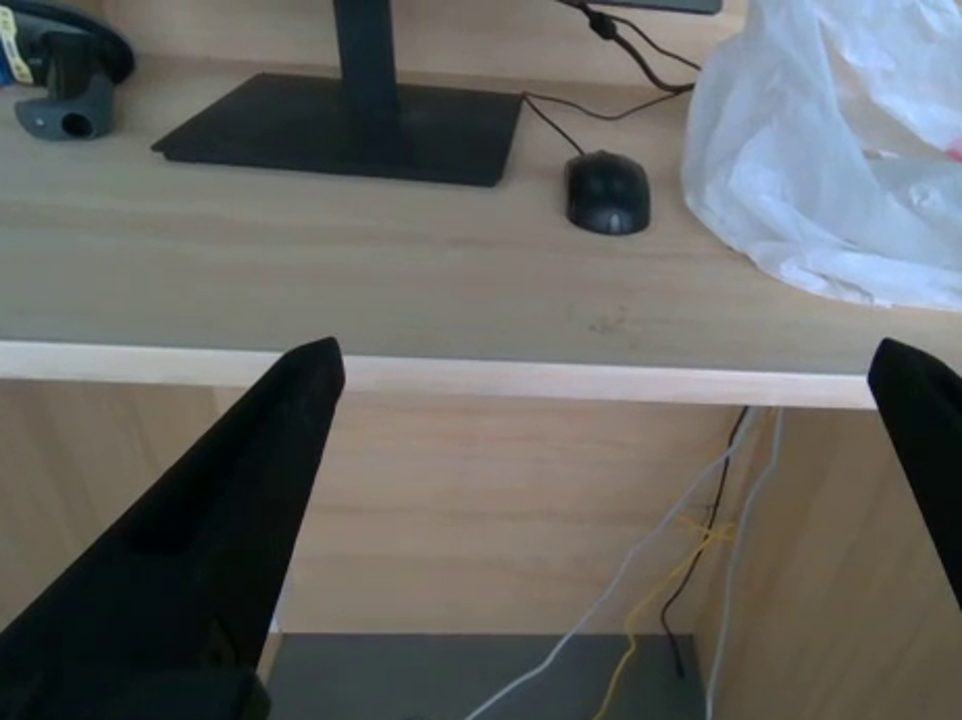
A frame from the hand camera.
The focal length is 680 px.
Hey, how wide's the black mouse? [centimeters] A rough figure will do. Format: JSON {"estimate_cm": 5}
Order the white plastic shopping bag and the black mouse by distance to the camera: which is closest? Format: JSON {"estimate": "white plastic shopping bag"}
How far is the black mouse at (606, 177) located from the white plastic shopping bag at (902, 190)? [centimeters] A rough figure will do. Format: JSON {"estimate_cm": 16}
